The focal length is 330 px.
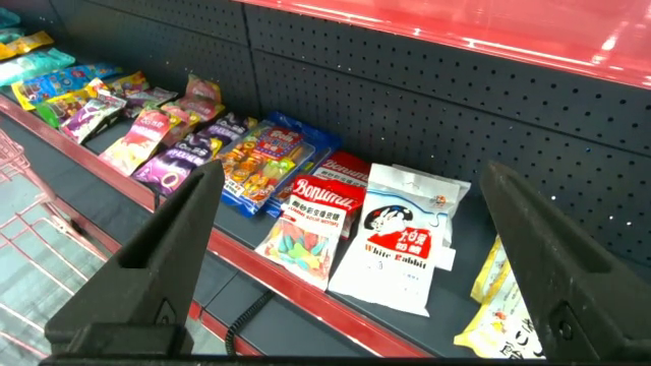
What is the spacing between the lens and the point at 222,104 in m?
0.832

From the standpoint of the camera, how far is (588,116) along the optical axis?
0.440 meters

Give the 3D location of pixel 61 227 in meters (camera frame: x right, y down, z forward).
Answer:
(-0.847, 0.130, 1.057)

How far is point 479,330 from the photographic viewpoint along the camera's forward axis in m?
0.421

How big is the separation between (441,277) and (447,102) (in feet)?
0.889

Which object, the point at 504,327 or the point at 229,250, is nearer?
the point at 504,327

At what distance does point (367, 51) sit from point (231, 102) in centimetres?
40.4

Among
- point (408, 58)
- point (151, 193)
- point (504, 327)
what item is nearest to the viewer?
point (504, 327)

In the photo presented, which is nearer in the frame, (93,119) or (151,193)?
(151,193)

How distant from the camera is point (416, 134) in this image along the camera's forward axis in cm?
59.6

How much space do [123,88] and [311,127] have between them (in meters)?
0.569

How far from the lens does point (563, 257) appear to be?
0.081 meters

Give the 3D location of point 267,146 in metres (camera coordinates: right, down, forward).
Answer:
(-0.118, -0.077, 0.656)

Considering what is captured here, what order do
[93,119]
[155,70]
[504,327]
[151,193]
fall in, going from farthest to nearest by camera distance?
[155,70]
[93,119]
[151,193]
[504,327]

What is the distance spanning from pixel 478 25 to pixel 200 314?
938 millimetres

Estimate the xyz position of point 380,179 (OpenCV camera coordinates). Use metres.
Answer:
(0.090, -0.011, 0.555)

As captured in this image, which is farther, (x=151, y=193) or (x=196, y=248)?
(x=151, y=193)

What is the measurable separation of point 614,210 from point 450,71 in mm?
318

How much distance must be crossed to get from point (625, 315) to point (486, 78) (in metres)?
0.477

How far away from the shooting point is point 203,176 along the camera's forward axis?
0.112 metres

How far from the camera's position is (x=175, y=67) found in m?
0.849

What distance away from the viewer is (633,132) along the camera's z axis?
42.6 centimetres

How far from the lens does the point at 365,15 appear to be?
0.574 feet
